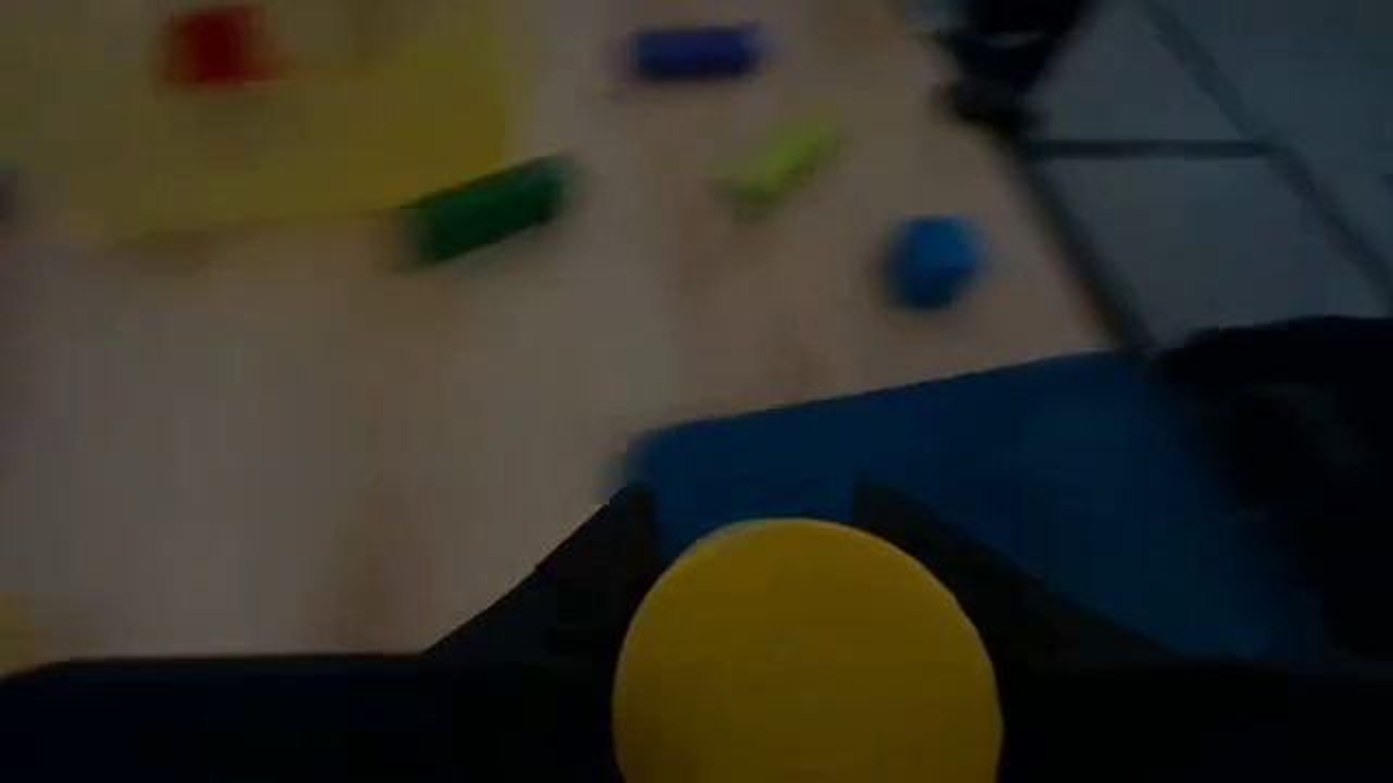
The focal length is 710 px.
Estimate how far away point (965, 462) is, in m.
0.222
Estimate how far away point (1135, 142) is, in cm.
158.7
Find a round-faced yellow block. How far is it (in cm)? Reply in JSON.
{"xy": [806, 666], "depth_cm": 5.9}
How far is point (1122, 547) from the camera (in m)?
0.220
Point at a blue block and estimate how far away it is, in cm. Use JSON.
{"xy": [937, 253], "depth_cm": 30.2}
